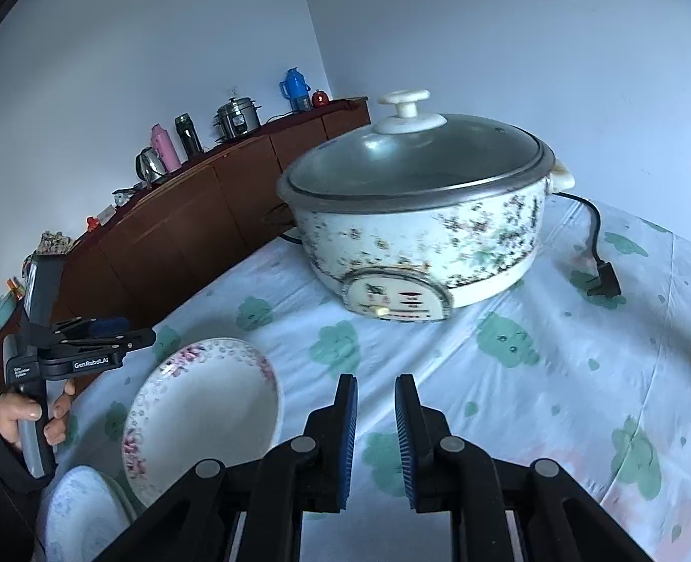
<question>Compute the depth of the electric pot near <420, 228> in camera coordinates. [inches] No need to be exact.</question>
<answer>Approximately 8 in.</answer>
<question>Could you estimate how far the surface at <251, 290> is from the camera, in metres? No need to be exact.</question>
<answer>The surface at <251, 290> sits about 0.38 m away.</answer>
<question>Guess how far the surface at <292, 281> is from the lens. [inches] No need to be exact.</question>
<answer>15 in, roughly.</answer>
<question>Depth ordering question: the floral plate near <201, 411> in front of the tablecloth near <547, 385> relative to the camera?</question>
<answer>no</answer>
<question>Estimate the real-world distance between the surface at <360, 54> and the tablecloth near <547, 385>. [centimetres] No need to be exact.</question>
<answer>That's roughly 236 cm.</answer>
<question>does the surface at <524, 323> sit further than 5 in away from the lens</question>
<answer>yes</answer>
